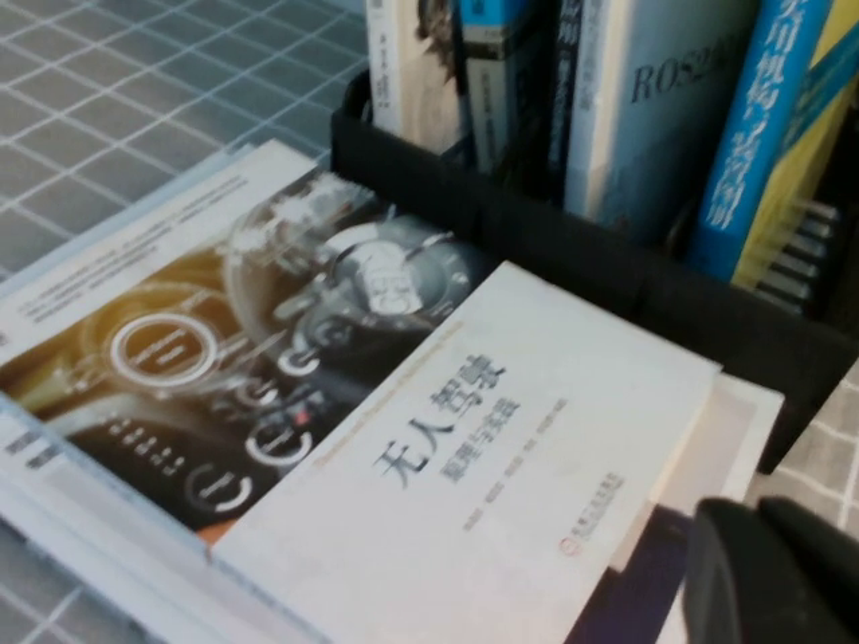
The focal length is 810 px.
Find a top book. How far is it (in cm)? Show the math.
Location: (403, 401)
Endpoints: (396, 370), (599, 579)
Apparent size = √((599 − 396)² + (579 − 370)²) = 291 px
Physical size ≈ 10.8 cm
Distance = focal length × physical size ÷ apparent size = 810 × 10.8 ÷ 291 = 30.1 cm
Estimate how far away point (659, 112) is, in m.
0.396
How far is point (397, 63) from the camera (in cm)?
37.0
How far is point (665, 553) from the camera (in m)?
0.296
